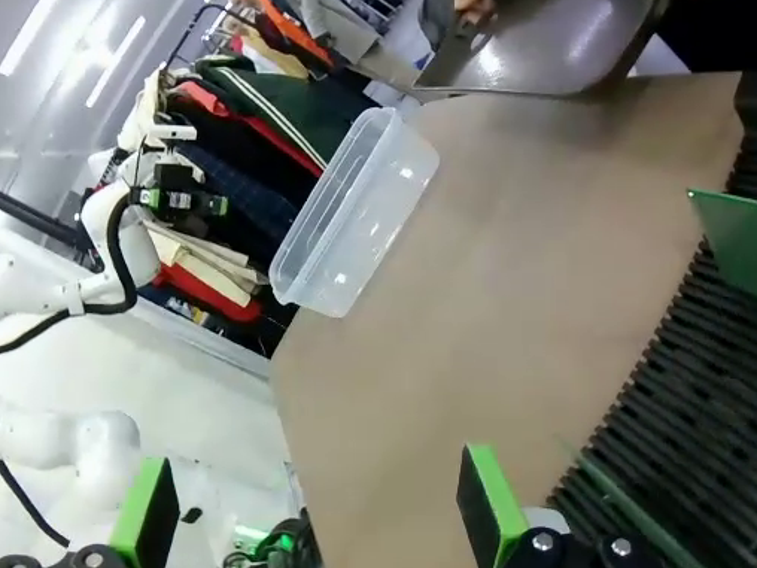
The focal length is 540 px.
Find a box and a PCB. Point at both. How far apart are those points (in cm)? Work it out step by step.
Box: at (359, 213), depth ≈ 73.3 cm
PCB: at (739, 245), depth ≈ 21.1 cm
Gap across the image ≈ 17.8 cm
Depth gap = 73.3 - 21.1 = 52.2 cm
Straight-line distance = sqrt(gap across the image^2 + depth gap^2) = sqrt(17.8^2 + 52.2^2) = 55.2 cm
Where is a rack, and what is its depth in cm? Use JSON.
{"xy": [710, 433], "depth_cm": 22.4}
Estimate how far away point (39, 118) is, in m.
3.808
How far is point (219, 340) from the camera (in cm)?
238.4
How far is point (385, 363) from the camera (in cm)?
63.2
